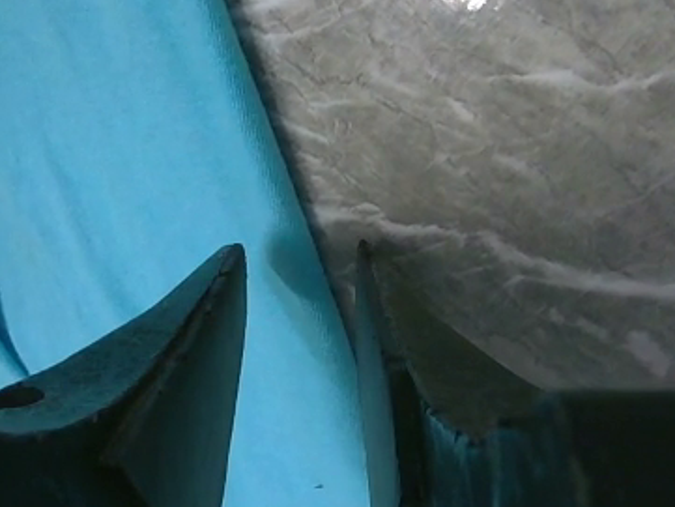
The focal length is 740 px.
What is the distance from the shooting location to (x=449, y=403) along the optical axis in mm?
75

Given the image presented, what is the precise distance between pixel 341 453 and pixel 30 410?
11.6cm

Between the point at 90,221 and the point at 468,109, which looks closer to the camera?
the point at 468,109

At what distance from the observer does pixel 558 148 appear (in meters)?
0.118

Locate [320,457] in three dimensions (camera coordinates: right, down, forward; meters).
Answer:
(-0.004, 0.048, 0.182)

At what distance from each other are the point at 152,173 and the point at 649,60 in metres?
0.109

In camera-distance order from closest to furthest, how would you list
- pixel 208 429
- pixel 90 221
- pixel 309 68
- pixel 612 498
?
pixel 612 498 < pixel 208 429 < pixel 309 68 < pixel 90 221

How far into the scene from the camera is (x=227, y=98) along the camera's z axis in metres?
0.144

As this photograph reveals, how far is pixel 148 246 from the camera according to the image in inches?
7.15

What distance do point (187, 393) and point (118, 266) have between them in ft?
0.357

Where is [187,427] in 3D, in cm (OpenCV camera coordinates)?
(-1.8, 2.1, 9.1)

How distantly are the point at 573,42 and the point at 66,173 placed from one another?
0.131m

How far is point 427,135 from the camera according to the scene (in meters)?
0.130

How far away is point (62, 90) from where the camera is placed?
0.172 meters

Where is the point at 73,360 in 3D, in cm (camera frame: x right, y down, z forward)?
(-3.2, 1.3, 9.0)

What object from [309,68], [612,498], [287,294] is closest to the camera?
[612,498]

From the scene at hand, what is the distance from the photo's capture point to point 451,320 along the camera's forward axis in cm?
14.8

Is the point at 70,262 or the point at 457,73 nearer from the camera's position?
the point at 457,73

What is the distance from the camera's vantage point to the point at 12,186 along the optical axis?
0.656ft

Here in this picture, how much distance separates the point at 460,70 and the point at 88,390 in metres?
0.077

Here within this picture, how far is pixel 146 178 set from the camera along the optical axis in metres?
0.171

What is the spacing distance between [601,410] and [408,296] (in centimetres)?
8.1
